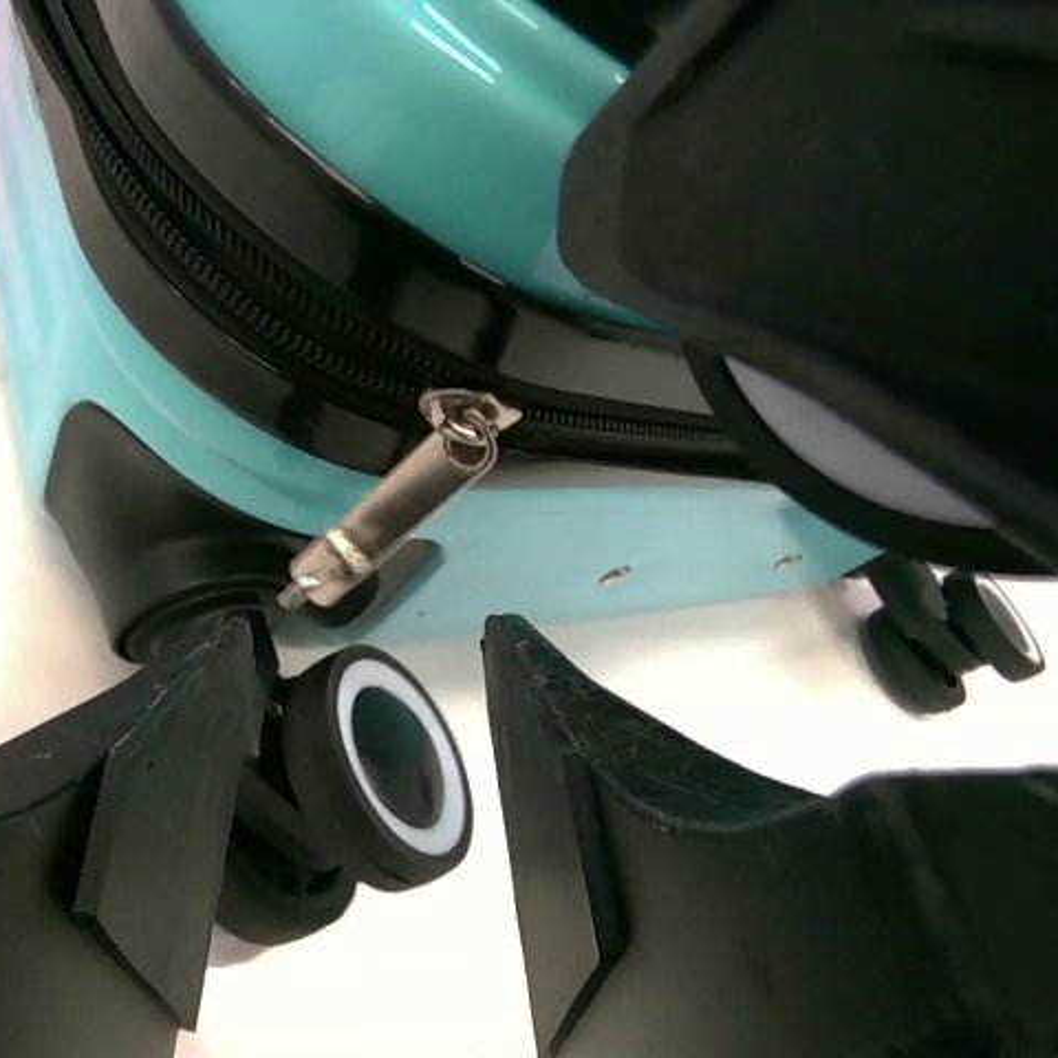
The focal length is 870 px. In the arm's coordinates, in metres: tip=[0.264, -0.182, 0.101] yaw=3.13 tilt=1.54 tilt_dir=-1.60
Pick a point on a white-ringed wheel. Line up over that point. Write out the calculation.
White-ringed wheel: at (397, 759)
Where the gripper would land: (299, 705)
Gap right in the image ≈ 0.025 m
Gap up in the image ≈ -0.005 m
Image right, in the arm's axes = (cos(yaw), sin(yaw)) = (cos(3.13), sin(3.13)) = (-1.000, 0.012)
Image up, in the arm's axes = (-sin(yaw), cos(yaw)) = (-0.012, -1.000)
Move = gap right × image right + gap up × image up = 0.025 × (-1.000, 0.012) + (-0.005) × (-0.012, -1.000) = (-0.025, 0.005) m
Target = tip + move = (0.264, -0.182) + (-0.025, 0.005) = (0.239, -0.177) m
Length of the move = √((-0.025)² + 0.005²) = 0.025 m
Lined up before the move (within 0.02 m)? 0.025 ≥ 0.02, so no
